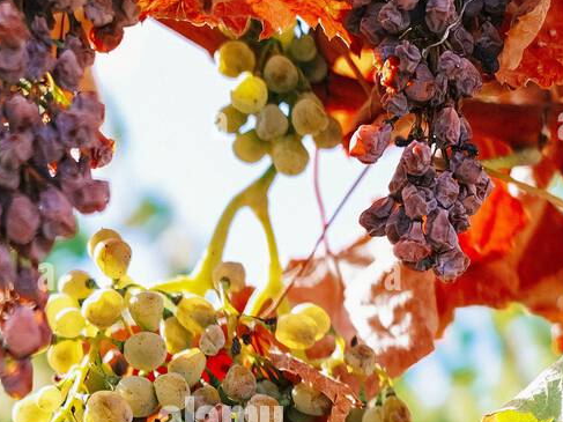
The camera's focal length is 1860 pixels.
- Looking at this photo, what's the depth of the grape stem located at column 221, row 239 (centimeters)?
- 65.6 cm.
